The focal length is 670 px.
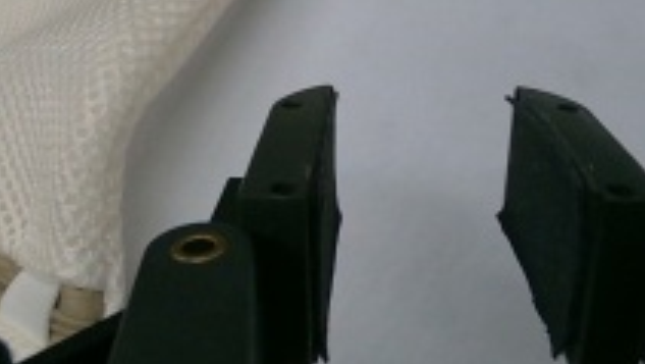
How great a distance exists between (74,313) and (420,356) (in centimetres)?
8.2

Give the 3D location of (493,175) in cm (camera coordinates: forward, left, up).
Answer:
(17.2, -4.5, 0.2)

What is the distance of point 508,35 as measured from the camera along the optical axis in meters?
0.194

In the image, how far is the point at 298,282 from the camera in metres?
0.078

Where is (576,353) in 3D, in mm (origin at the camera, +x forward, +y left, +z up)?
(81, -31, -21)

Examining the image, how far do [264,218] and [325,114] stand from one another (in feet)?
0.078

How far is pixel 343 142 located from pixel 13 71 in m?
0.099

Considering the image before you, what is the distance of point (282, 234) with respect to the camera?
7.7cm

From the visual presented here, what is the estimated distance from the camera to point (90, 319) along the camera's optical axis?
166 millimetres

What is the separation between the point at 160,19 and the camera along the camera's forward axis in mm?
194

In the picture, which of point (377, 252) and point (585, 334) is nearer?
point (585, 334)

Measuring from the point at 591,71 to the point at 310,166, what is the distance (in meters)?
0.129

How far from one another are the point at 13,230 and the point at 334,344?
92 mm

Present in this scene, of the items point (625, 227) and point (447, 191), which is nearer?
point (625, 227)

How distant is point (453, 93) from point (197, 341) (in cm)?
14.2

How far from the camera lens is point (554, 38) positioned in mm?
190

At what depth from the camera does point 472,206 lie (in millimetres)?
169

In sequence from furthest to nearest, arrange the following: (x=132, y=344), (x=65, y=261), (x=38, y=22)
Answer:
(x=38, y=22) → (x=65, y=261) → (x=132, y=344)

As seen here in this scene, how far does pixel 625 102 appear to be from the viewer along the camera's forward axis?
17.2 centimetres

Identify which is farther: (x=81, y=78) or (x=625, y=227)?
(x=81, y=78)

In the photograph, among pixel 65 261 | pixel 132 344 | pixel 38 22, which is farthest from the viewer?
pixel 38 22

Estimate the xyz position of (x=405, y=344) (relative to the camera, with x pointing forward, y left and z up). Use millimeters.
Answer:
(155, -19, -37)

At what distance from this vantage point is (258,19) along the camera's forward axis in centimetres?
22.4
